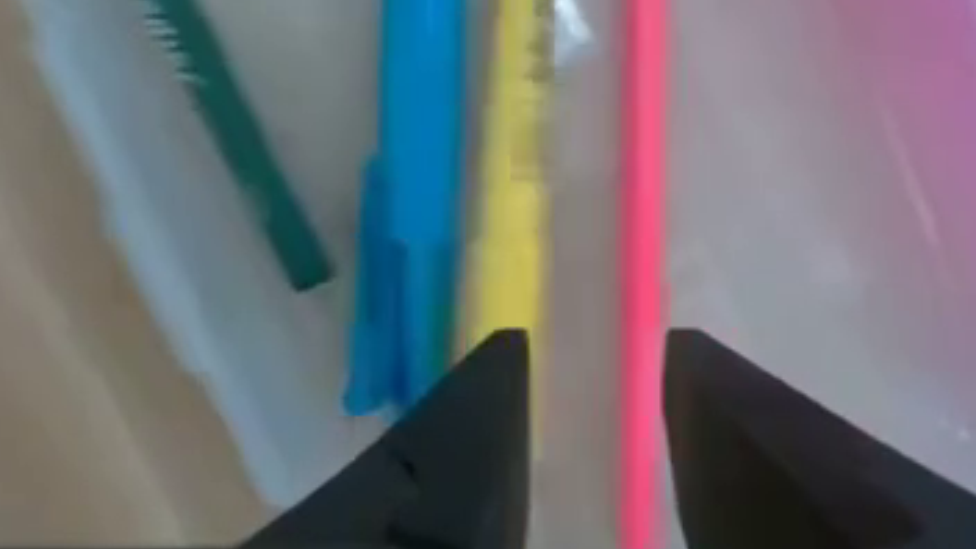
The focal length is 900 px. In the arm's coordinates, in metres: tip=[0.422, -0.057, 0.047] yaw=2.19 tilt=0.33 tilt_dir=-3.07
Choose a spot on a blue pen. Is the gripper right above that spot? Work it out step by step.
Blue pen: pixel (395, 334)
Where the gripper would land: (527, 299)
Gap right in the picture ≈ -0.022 m
Gap up in the picture ≈ -0.005 m
Picture right, in the arm's axes = (cos(yaw), sin(yaw)) = (cos(2.19), sin(2.19)) = (-0.580, 0.814)
Picture up, in the arm's axes = (-sin(yaw), cos(yaw)) = (-0.814, -0.580)
Move = gap right × picture right + gap up × picture up = -0.022 × (-0.580, 0.814) + (-0.005) × (-0.814, -0.580) = (0.017, -0.015) m
Target = tip + move = (0.422, -0.057) + (0.017, -0.015) = (0.439, -0.072) m
Length of the move = √(0.017² + (-0.015)²) = 0.023 m
Lined up (within 0.02 m)? 0.023 ≥ 0.02, so no
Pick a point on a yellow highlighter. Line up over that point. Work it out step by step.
Yellow highlighter: pixel (506, 250)
Where the gripper would land: (527, 299)
Gap right in the picture ≈ -0.004 m
Gap up in the picture ≈ 0.009 m
Picture right, in the arm's axes = (cos(yaw), sin(yaw)) = (cos(2.19), sin(2.19)) = (-0.580, 0.814)
Picture up, in the arm's axes = (-sin(yaw), cos(yaw)) = (-0.814, -0.580)
Move = gap right × picture right + gap up × picture up = -0.004 × (-0.580, 0.814) + 0.009 × (-0.814, -0.580) = (-0.005, -0.008) m
Target = tip + move = (0.422, -0.057) + (-0.005, -0.008) = (0.417, -0.065) m
Length of the move = √((-0.005)² + (-0.008)²) = 0.009 m
Lined up before the move (within 0.02 m)? 0.009 < 0.02, so yes
